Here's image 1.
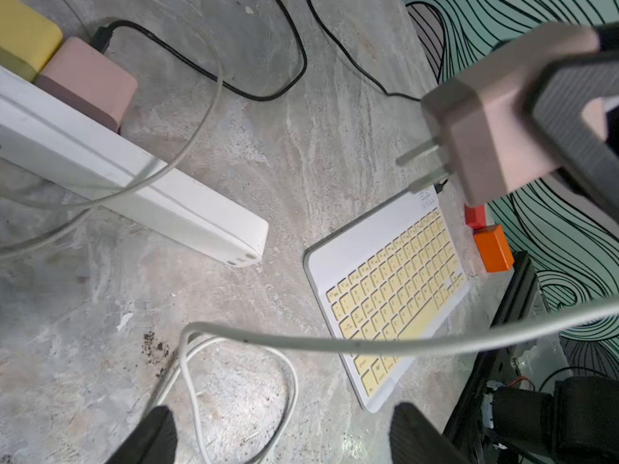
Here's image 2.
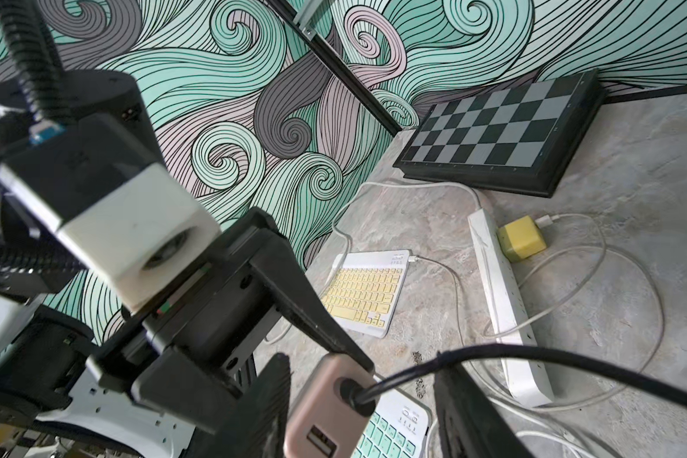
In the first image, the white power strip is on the left.
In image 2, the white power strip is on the right.
